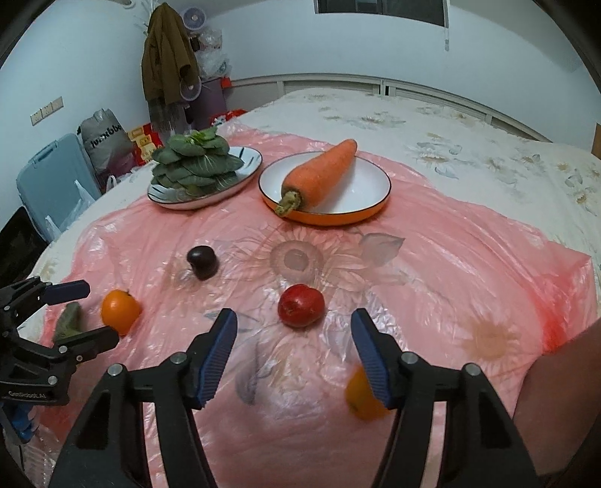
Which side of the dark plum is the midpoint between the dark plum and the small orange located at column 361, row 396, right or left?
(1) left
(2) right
2

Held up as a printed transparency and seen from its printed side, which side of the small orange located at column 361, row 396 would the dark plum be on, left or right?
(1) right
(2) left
2

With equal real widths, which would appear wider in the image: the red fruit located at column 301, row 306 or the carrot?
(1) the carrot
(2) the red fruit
2

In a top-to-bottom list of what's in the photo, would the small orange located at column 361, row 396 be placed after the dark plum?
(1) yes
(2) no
1

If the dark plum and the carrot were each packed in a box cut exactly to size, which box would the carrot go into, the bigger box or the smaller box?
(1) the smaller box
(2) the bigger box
2

